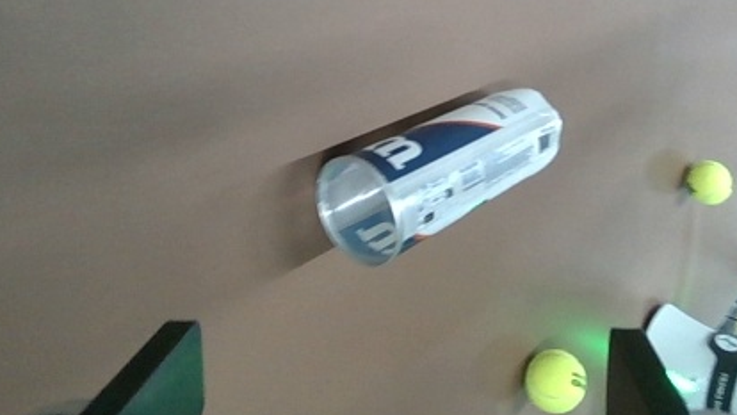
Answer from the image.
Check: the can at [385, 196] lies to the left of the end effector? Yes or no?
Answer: Yes
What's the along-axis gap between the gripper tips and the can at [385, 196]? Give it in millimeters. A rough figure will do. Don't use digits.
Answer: Two hundred sixty-six millimetres
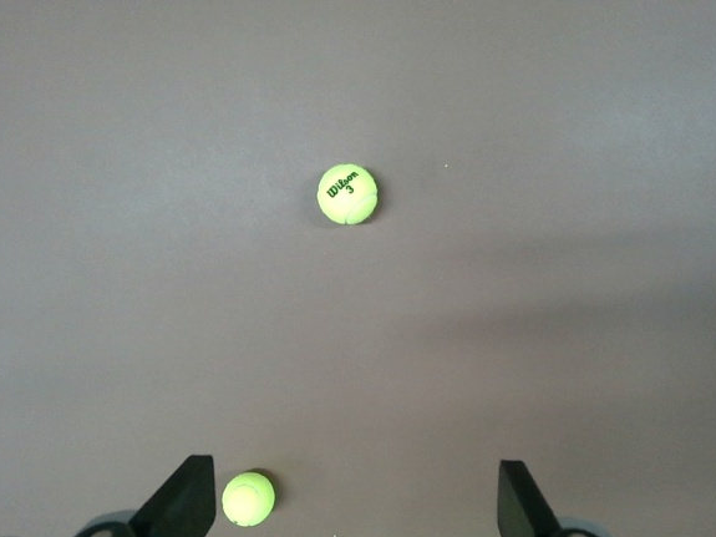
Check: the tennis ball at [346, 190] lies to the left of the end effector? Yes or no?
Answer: Yes
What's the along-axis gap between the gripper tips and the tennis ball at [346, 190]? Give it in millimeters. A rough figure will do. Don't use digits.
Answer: Three hundred eighty-four millimetres
